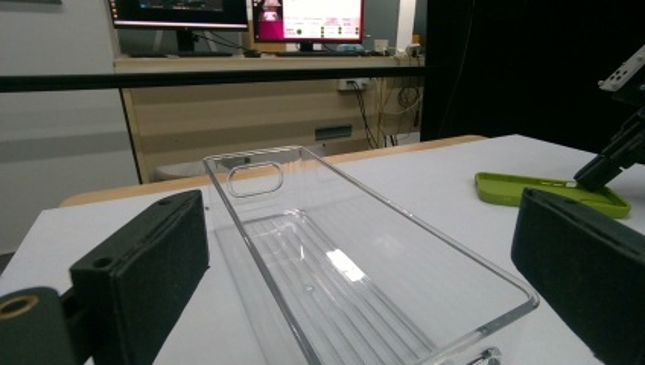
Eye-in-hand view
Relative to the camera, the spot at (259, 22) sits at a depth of 172.5 cm.
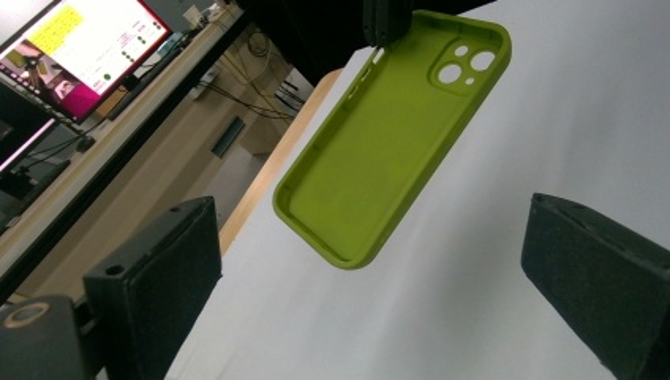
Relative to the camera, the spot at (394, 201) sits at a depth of 17.6 cm.
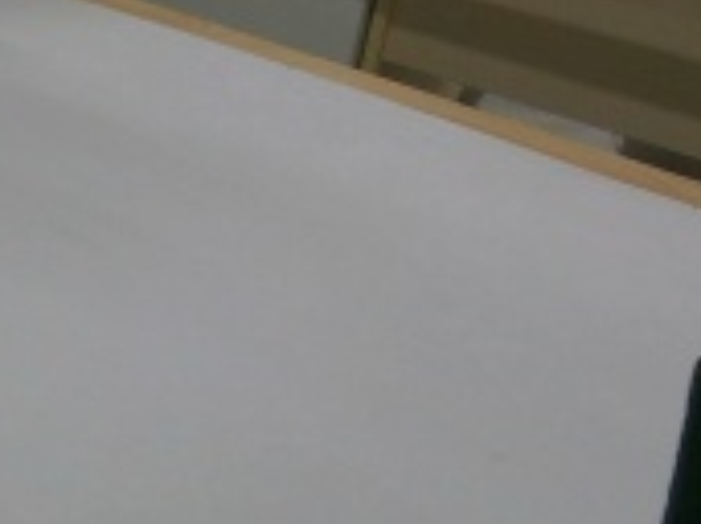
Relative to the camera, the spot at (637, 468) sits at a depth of 24.6 cm.
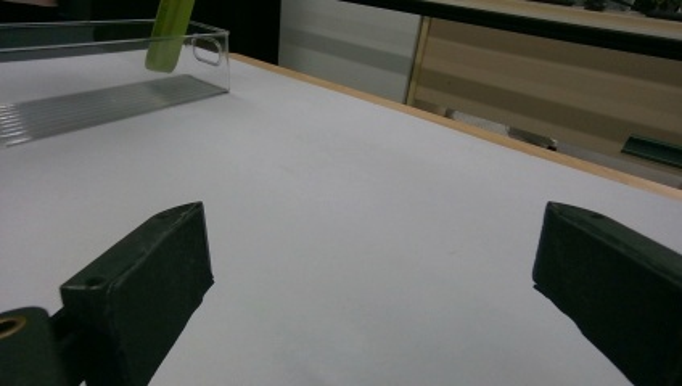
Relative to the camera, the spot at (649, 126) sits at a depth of 113.5 cm.
